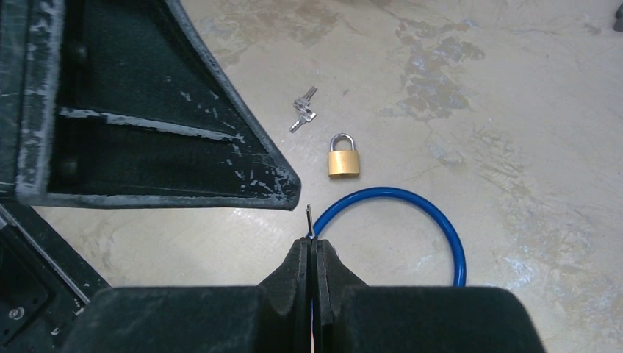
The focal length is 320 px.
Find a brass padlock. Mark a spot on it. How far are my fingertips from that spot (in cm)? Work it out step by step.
Where the fingertips would meet: at (313, 237), depth ≈ 14.8 cm
Brass padlock: at (342, 158), depth ≈ 38.4 cm
Ahead = object depth - fingertip depth = 38.4 - 14.8 = 23.6 cm
Right of the fingertips ≈ 3.2 cm
Down from the fingertips ≈ -5.3 cm
Straight-line distance = √(ahead² + right² + down²) = √(23.6² + 3.2² + (-5.3)²) = 24.4 cm
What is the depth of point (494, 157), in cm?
37.9
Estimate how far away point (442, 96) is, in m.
0.415
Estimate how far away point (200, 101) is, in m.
0.104
